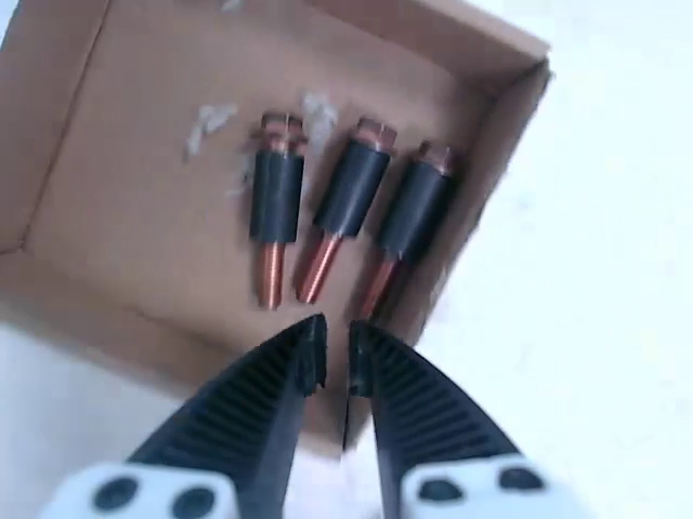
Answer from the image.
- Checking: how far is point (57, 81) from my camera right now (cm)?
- The camera is 18.2 cm from point (57, 81).
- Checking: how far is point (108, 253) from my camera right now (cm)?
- The camera is 19.7 cm from point (108, 253).
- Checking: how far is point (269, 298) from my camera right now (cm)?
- The camera is 19.2 cm from point (269, 298).
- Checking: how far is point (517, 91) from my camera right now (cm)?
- The camera is 16.4 cm from point (517, 91).
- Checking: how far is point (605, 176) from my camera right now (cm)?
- The camera is 19.2 cm from point (605, 176).
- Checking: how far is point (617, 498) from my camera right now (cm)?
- The camera is 21.1 cm from point (617, 498).
